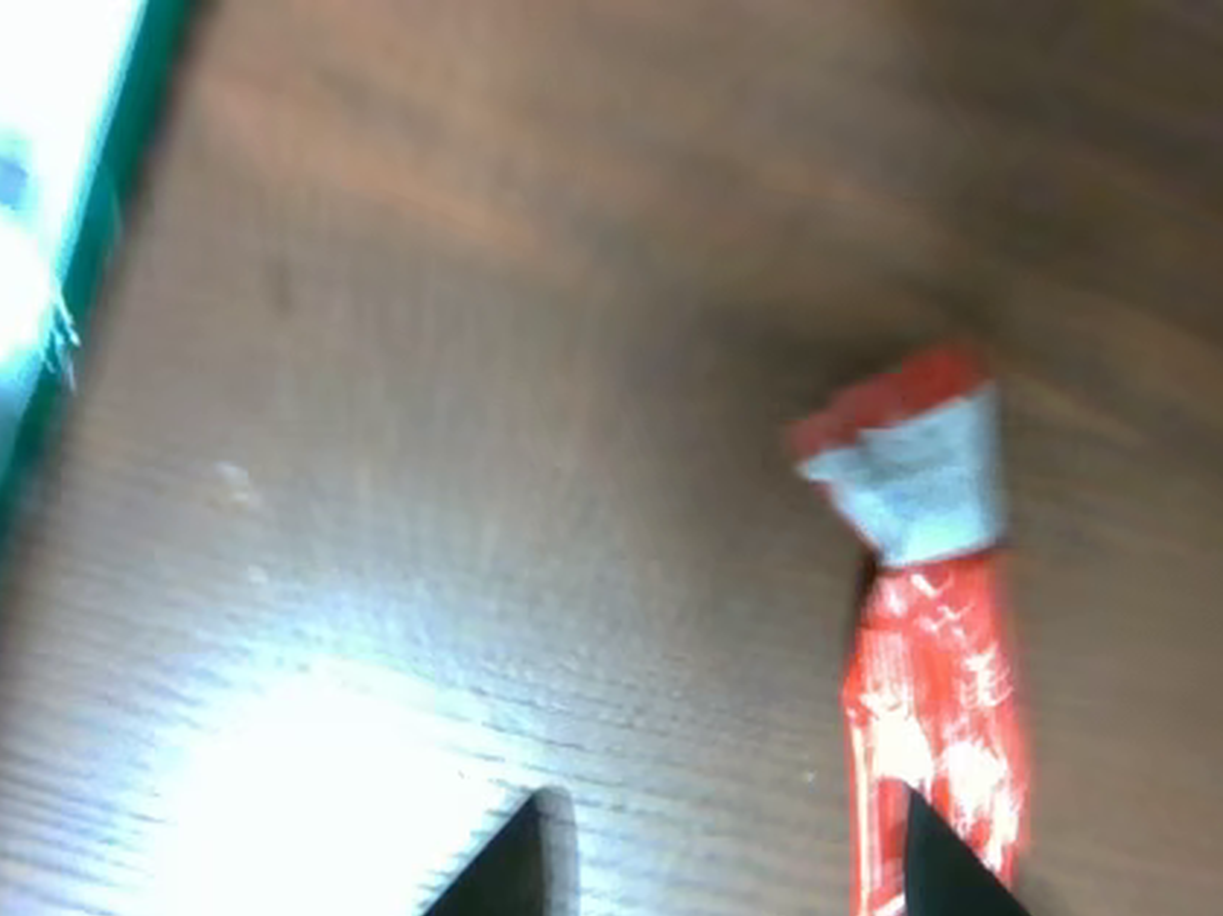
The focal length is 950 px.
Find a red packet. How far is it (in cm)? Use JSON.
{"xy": [900, 447], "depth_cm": 17.9}
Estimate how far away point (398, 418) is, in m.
0.172
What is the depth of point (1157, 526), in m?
0.184
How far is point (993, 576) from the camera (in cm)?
18.2
